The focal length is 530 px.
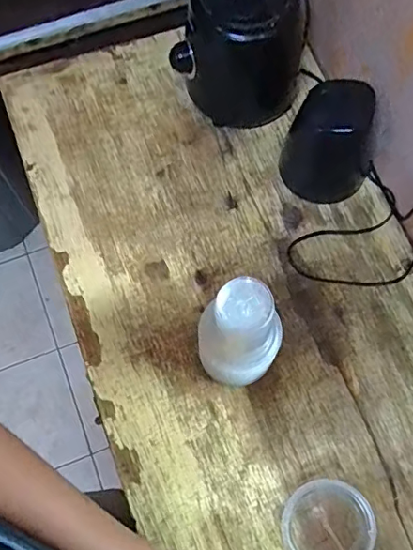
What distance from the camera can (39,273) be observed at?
1.483m

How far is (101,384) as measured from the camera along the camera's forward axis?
2.053 feet

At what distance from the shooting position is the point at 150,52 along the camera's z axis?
32.34 inches

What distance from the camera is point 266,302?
488 mm

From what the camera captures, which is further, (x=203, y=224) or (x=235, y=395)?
(x=203, y=224)

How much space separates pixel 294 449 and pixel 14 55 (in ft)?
2.156

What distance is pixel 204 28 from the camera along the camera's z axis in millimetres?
688

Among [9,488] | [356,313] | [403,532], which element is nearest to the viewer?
[9,488]

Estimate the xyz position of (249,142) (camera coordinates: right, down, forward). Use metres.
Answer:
(0.061, -0.182, 0.761)

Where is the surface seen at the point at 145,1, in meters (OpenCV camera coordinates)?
(-0.083, -0.378, 0.796)

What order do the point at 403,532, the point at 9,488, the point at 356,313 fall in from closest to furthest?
1. the point at 9,488
2. the point at 403,532
3. the point at 356,313

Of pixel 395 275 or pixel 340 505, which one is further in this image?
pixel 395 275

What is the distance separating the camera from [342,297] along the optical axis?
0.666 m

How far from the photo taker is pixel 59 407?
1366mm

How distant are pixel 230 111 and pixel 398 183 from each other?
264 millimetres

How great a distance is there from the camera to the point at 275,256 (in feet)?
2.257

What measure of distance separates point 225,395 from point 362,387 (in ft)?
0.546

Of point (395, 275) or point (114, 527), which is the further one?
point (395, 275)

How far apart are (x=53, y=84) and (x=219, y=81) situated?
0.773 feet

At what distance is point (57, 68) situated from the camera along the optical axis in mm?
801

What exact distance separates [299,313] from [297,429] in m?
0.143

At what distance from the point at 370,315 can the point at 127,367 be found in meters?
0.309

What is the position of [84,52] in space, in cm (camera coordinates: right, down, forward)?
(-17.3, -31.5, 81.3)
